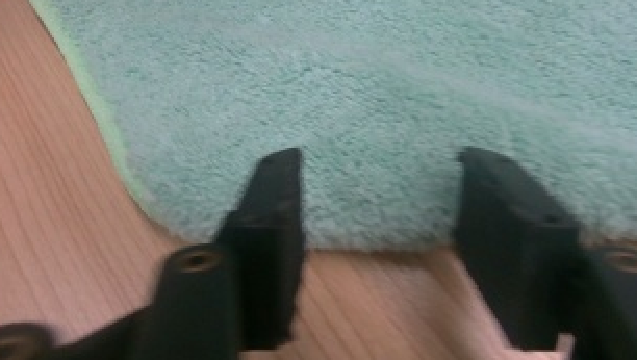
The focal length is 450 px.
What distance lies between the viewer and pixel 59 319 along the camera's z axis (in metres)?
0.135

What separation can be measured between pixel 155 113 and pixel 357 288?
86 mm

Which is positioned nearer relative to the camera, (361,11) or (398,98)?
(398,98)

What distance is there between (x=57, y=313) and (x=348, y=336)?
8.4 cm

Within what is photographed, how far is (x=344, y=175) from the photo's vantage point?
0.122 m

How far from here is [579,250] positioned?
0.225 feet

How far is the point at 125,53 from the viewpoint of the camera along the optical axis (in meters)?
0.167

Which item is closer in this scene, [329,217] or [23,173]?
[329,217]

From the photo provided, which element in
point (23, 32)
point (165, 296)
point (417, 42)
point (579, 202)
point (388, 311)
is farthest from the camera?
point (23, 32)

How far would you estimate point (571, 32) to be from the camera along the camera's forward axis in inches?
5.48

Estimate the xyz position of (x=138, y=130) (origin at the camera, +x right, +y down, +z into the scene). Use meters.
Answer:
(-0.057, -0.016, 0.147)

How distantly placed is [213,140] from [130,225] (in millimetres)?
36

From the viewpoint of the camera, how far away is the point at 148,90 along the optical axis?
157 millimetres

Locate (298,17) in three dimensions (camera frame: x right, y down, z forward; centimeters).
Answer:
(-0.7, -6.0, 16.5)

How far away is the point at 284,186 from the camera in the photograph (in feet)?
0.272

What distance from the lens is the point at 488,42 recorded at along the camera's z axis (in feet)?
0.469

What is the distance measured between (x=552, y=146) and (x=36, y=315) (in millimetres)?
150
